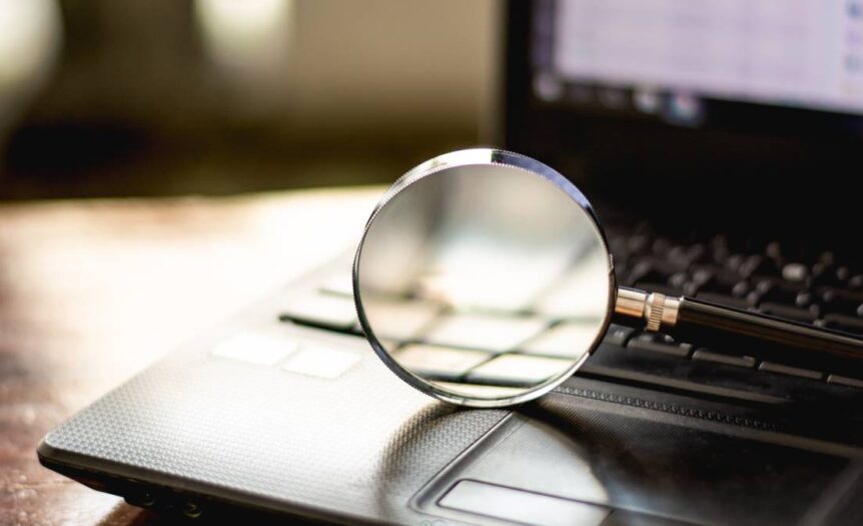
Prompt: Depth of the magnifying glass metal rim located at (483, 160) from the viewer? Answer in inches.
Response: 15 inches.

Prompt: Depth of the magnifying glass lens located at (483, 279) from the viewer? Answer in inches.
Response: 16 inches.

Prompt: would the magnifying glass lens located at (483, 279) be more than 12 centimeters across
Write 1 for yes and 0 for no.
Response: 0

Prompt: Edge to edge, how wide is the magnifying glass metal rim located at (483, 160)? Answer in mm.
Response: 61 millimeters.

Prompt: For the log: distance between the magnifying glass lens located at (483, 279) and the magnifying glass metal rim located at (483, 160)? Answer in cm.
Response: 3 centimeters.

